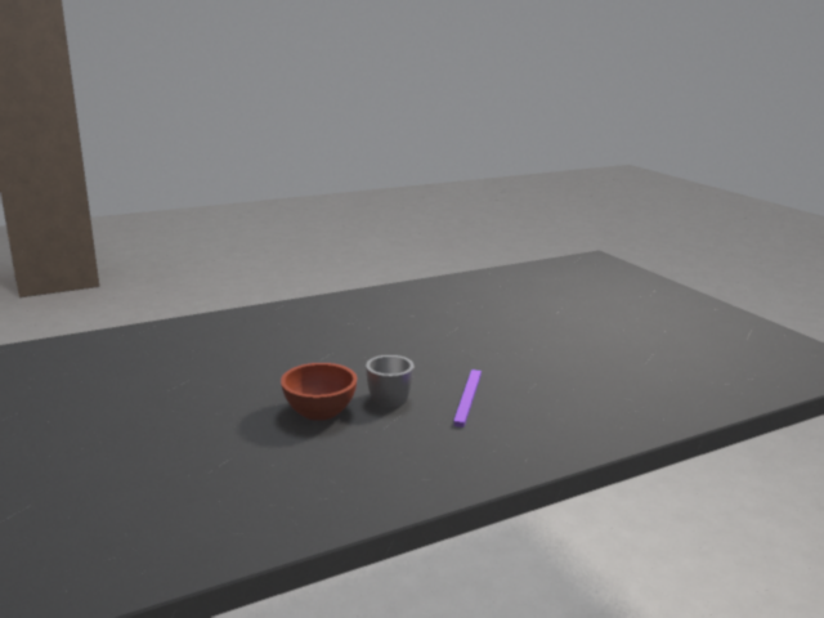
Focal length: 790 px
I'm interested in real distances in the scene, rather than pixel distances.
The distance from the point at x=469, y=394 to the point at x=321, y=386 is 173 millimetres.
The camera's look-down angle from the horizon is 22 deg.
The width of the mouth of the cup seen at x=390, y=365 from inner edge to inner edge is 47 millimetres.
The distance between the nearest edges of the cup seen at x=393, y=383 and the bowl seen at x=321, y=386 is 15 millimetres.
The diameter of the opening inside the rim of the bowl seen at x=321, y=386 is 76 millimetres.
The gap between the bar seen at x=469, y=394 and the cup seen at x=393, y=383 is 60 millimetres.
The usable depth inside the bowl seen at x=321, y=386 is 38 millimetres.
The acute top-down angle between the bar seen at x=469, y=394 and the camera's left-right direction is 77 deg.
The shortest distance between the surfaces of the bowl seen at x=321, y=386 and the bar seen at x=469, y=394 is 115 millimetres.
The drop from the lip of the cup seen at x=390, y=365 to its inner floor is 40 millimetres.
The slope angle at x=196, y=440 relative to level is 0 deg.
